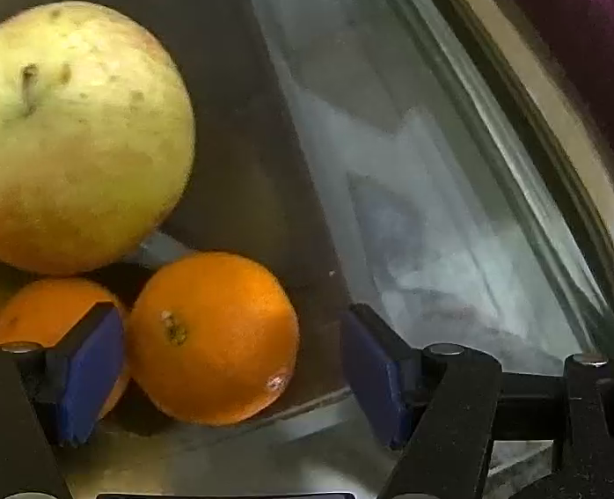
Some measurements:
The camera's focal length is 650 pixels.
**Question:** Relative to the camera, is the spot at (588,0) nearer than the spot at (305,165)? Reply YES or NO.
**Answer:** YES

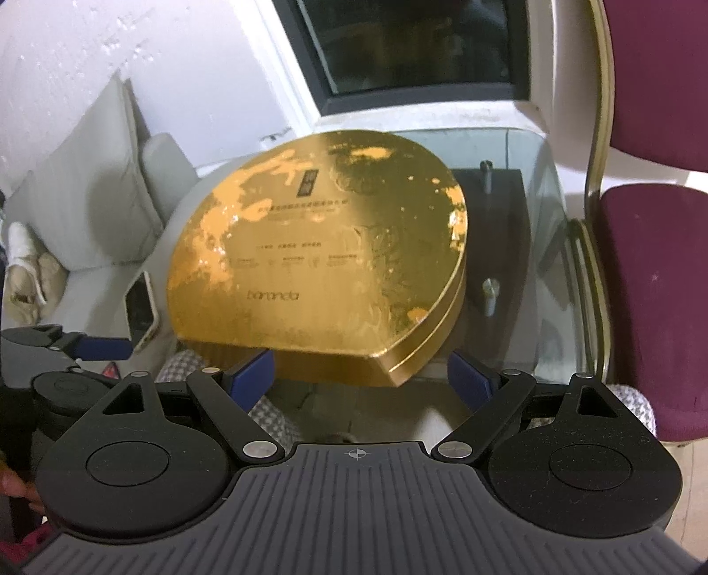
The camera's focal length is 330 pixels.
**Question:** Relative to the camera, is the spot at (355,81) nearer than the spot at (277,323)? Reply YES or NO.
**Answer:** NO

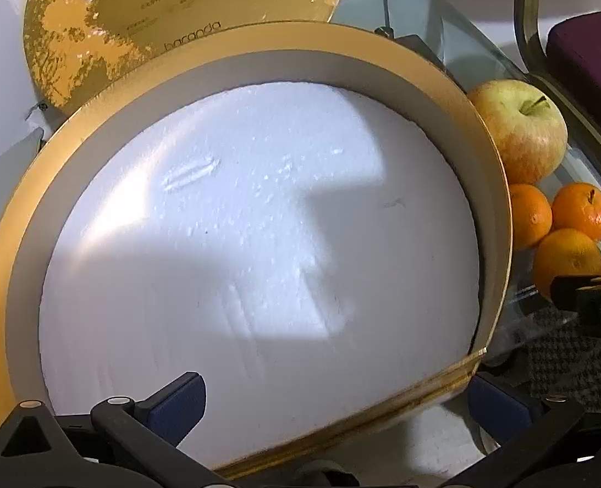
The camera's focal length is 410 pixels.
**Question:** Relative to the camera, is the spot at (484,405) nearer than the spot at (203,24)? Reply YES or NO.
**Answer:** YES

